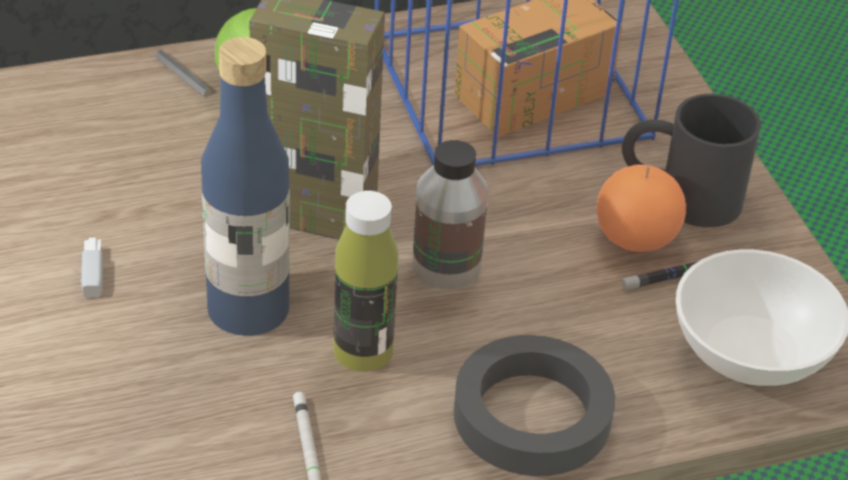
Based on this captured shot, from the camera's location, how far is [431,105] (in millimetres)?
1497

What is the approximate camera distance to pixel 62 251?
1.34m

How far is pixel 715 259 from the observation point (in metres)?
1.31

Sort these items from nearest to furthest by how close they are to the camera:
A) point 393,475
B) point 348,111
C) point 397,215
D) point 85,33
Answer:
1. point 393,475
2. point 348,111
3. point 397,215
4. point 85,33

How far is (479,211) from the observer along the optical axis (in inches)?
50.90

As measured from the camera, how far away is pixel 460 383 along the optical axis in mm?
1229

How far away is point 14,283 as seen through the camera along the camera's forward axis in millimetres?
1315

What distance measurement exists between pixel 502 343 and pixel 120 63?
0.46 m

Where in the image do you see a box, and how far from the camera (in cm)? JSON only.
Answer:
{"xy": [323, 103], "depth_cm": 128.3}

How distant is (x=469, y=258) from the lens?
4.325 ft

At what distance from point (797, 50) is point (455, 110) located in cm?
165.3

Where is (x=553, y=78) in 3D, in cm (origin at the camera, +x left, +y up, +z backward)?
(-10.6, 13.2, -146.4)

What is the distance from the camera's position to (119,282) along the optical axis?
1321 mm

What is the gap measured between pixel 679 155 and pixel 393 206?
0.738ft

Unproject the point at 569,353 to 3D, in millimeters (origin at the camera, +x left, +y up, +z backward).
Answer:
(-102, -80, -1256)

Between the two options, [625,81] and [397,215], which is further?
[625,81]

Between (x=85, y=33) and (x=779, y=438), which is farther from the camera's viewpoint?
(x=85, y=33)

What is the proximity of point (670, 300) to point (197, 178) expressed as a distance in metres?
0.38
